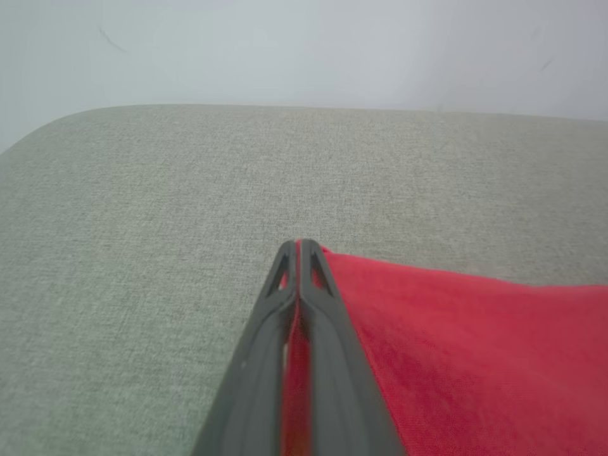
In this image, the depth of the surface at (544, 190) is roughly 8.2 inches.
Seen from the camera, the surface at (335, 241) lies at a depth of 6.7 inches.
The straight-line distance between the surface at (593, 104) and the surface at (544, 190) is 14.6 inches.
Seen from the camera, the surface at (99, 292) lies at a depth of 5.8 inches.
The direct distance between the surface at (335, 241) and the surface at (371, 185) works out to 2.3 inches.
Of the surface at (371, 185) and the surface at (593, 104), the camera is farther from the surface at (593, 104).
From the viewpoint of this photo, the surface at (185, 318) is 5.4 inches away.
